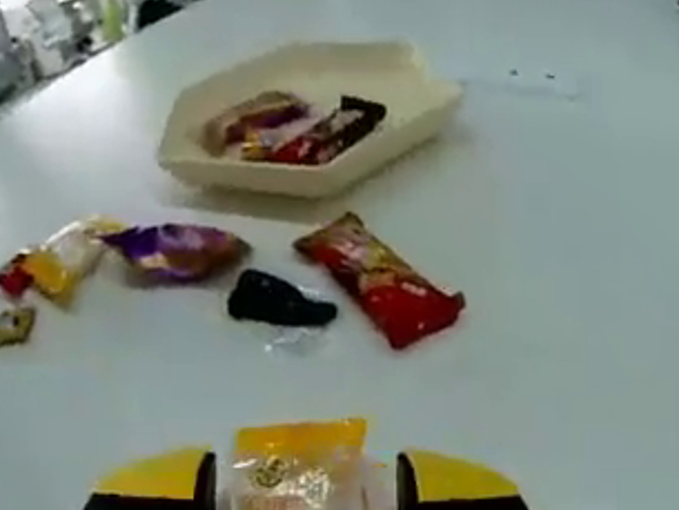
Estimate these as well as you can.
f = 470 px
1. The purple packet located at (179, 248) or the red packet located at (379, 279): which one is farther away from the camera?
The farther one is the purple packet.
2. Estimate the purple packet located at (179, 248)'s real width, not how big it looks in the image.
30 mm wide.
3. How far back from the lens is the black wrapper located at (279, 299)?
Roughly 207 mm from the viewpoint.
